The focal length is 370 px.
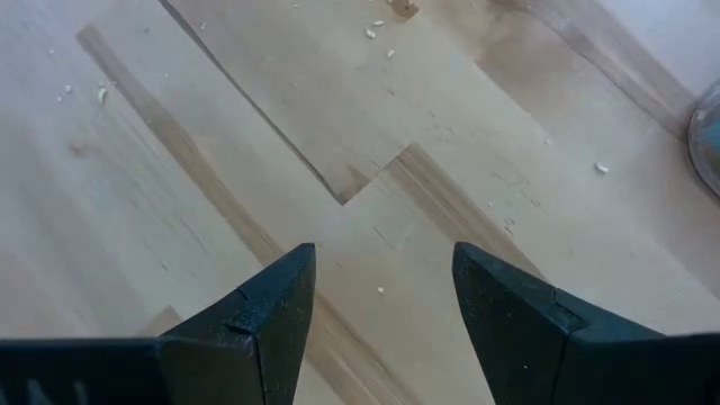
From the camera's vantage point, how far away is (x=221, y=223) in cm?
16.6

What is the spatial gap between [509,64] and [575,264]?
0.301 ft

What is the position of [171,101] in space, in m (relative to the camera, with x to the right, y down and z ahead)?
(-0.089, -0.048, 0.174)

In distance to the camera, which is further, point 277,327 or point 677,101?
point 677,101

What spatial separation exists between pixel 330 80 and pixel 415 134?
4.7cm

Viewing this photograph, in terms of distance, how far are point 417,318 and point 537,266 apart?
5.5 cm

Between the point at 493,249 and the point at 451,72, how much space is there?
8.1 cm

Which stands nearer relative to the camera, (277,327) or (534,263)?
(277,327)

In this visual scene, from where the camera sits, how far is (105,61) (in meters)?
0.179

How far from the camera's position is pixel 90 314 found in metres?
0.167

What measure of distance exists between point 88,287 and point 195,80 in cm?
10.9

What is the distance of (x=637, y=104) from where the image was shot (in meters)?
0.157

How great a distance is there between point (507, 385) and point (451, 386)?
8.1 centimetres

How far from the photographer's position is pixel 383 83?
167 millimetres

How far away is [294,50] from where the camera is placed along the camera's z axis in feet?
0.564

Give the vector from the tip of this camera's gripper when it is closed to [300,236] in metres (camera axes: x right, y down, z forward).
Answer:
(-0.036, -0.003, 0.054)

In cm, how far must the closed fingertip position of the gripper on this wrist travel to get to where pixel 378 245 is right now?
5.1

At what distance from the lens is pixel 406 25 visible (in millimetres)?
169

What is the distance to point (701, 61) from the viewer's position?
0.157m

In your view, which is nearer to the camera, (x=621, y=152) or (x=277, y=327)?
(x=277, y=327)

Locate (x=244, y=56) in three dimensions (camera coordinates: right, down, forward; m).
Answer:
(-0.053, -0.069, 0.173)

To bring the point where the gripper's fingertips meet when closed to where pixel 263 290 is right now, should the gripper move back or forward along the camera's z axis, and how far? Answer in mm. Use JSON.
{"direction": "back", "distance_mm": 35}

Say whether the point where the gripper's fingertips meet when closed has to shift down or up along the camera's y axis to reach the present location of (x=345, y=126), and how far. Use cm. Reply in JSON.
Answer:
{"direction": "up", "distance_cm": 5.3}

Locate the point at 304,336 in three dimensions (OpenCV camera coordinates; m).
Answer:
(-0.013, 0.033, 0.090)

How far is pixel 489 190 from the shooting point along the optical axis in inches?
6.24
